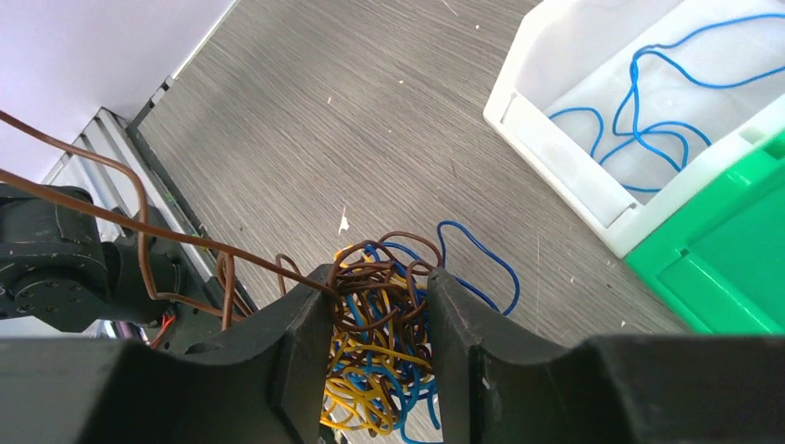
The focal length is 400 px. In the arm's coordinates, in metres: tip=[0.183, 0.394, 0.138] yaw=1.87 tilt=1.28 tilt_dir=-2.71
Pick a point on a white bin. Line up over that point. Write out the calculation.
White bin: at (565, 69)
Spot straight below the gripper: (379, 275)
Offset right in the image ≈ 0.083 m
Offset up in the image ≈ 0.142 m
Image right, in the arm's axes = (cos(yaw), sin(yaw)) = (cos(1.87), sin(1.87)) = (-0.295, 0.956)
Image up, in the arm's axes = (-sin(yaw), cos(yaw)) = (-0.956, -0.295)
Move = offset right * image right + offset up * image up = 0.083 * (-0.295, 0.956) + 0.142 * (-0.956, -0.295) = (-0.160, 0.037) m
New position = tip + move = (0.183, 0.394) + (-0.160, 0.037) = (0.023, 0.431) m
Length of the move = sqrt((-0.160)^2 + 0.037^2) = 0.164 m
Lined up already (within 0.02 m)? 0.164 >= 0.02, so no
